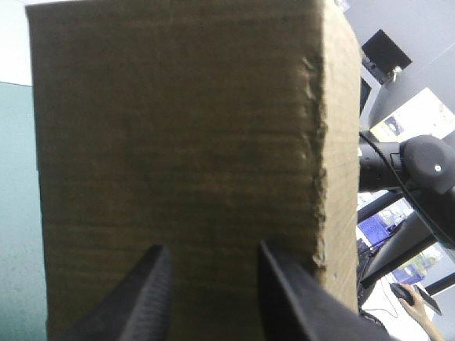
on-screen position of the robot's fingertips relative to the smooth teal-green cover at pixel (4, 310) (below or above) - above
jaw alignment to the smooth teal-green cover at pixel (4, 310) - left 0.207 m and down 0.202 m
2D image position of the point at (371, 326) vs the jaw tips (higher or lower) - lower
